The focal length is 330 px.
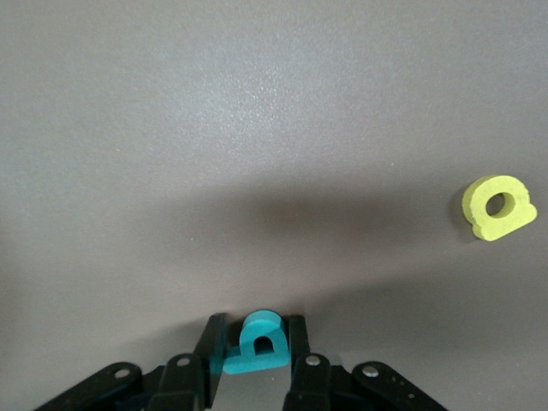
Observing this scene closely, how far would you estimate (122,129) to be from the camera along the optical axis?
0.480ft

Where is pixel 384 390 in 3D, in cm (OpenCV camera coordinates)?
(3.2, 5.4, 9.9)

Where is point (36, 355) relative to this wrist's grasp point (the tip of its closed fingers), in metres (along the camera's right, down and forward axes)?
(-0.111, 0.012, 0.002)

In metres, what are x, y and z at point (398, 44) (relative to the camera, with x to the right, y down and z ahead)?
(0.050, -0.068, 0.136)

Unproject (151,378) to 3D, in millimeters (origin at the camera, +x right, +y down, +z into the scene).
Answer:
(-44, 59, 116)

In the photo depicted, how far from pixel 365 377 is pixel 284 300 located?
5.6 cm

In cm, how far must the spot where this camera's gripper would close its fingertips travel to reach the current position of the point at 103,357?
7.7

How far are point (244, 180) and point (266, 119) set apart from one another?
0.03 meters

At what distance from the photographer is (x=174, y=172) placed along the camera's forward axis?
14.8cm

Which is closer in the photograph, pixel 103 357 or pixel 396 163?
pixel 396 163

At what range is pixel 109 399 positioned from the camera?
9.8 centimetres

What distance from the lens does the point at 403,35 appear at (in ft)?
0.44

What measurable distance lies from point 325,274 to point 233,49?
0.349 feet

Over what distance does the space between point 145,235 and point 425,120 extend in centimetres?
13.4

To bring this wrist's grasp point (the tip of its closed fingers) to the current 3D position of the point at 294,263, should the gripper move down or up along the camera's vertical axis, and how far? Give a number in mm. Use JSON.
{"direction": "up", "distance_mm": 37}

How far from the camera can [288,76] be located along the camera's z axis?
0.458ft

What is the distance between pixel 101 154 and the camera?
0.15 metres

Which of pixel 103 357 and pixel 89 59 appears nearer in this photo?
pixel 89 59

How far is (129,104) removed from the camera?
0.474 feet

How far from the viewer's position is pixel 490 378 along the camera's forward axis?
0.16 metres

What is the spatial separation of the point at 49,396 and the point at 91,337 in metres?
0.04

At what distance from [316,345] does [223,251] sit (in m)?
0.06

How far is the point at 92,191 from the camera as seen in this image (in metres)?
0.15

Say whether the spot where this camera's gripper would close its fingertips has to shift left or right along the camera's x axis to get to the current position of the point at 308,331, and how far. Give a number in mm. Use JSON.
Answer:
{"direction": "right", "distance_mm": 26}

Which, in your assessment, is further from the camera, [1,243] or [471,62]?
[1,243]
